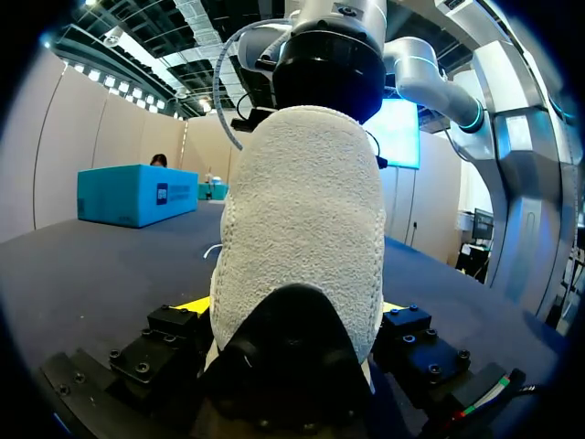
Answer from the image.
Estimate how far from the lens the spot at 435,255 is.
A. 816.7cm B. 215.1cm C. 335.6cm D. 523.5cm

B.

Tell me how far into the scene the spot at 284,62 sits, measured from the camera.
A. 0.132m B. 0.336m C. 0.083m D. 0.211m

C.

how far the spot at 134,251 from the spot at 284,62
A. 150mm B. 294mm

B.

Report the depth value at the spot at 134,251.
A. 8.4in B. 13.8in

A.

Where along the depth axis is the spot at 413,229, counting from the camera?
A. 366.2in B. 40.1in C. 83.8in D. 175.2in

C.

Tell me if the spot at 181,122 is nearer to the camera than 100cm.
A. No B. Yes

A.

